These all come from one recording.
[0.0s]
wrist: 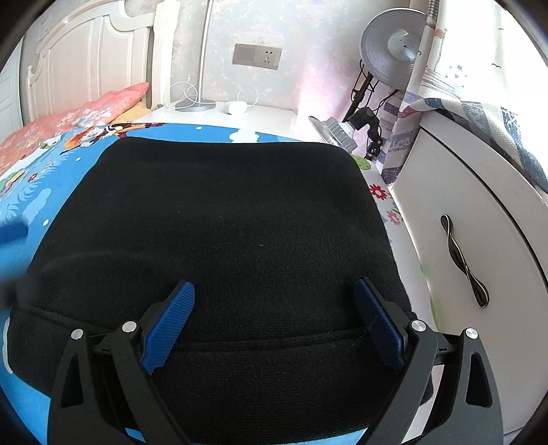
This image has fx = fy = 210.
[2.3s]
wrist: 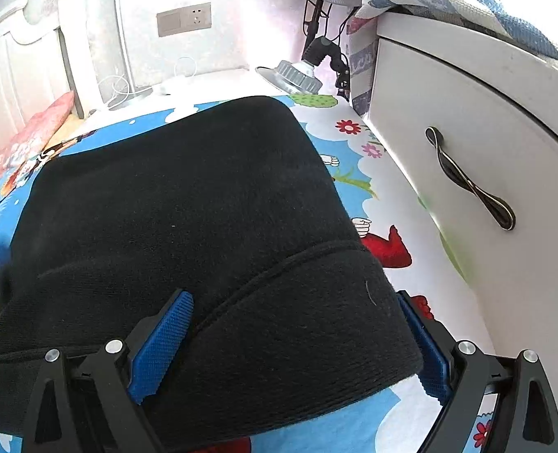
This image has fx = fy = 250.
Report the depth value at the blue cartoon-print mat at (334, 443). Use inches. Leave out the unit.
4.0
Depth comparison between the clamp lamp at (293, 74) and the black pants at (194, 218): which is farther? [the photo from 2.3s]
clamp lamp
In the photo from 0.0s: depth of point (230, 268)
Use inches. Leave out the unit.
4.6
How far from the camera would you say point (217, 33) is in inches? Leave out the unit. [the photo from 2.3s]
23.5
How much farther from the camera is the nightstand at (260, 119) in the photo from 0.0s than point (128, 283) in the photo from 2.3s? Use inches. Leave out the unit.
18.6
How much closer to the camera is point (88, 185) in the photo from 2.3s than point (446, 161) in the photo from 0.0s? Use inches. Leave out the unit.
1.8
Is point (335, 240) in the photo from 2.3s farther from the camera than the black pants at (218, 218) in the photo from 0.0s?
no
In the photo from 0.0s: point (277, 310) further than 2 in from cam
yes
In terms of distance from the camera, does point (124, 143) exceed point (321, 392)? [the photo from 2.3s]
yes
